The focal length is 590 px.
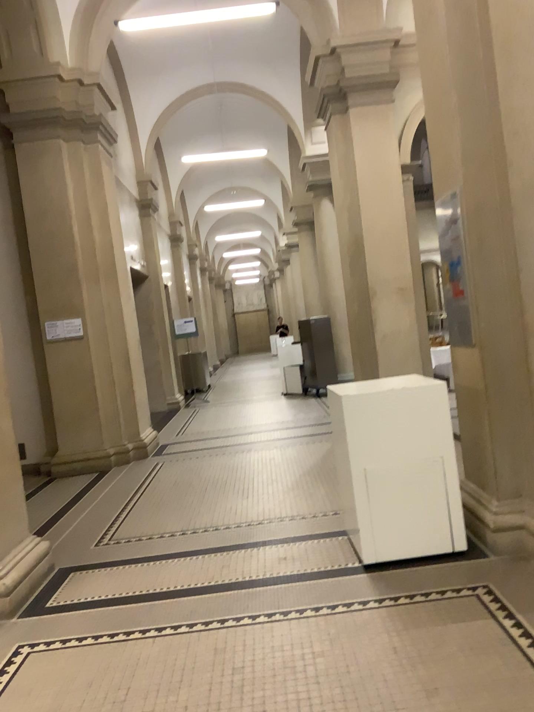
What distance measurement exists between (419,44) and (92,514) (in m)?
4.24

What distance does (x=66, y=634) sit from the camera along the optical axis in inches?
118

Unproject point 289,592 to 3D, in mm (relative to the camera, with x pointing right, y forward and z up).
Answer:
(113, 3160, -1273)

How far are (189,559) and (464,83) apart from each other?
328cm

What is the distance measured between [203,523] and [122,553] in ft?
2.15

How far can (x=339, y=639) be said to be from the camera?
104 inches

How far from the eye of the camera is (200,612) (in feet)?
10.0

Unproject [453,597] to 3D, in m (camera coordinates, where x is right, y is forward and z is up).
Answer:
(0.90, 2.88, -1.19)

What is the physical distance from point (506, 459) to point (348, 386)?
3.19 feet

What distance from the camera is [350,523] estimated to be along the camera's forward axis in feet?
12.5

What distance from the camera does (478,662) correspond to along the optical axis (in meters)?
2.35

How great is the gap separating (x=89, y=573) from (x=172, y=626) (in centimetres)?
105

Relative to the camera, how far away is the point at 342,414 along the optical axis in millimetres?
3406

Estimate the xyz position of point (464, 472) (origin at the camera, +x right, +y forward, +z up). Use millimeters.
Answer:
(1224, 3691, -741)

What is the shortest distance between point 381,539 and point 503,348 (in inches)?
50.5

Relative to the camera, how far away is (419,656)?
8.00 feet

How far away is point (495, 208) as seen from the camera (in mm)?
3270

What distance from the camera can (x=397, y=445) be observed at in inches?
132
